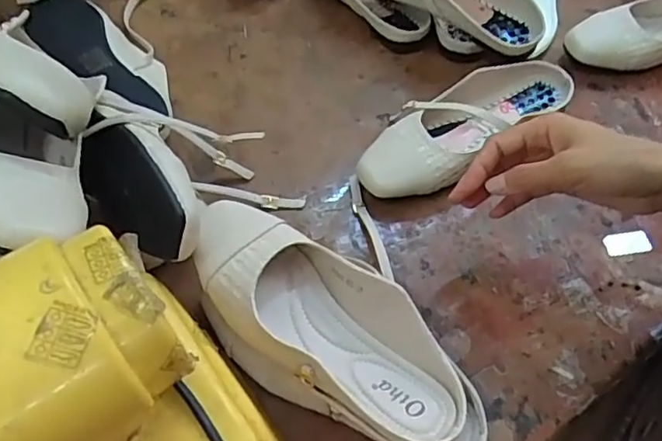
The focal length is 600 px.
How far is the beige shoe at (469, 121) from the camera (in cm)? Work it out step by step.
Edges: (365, 189), (548, 61)
True span across the view ≈ 20.8 cm
Span in pixels = sqrt((548 - 365)^2 + (189 - 61)^2) = 223 px
Depth = focal length * true span / span in pixels = 600 * 20.8 / 223 = 56.0 cm
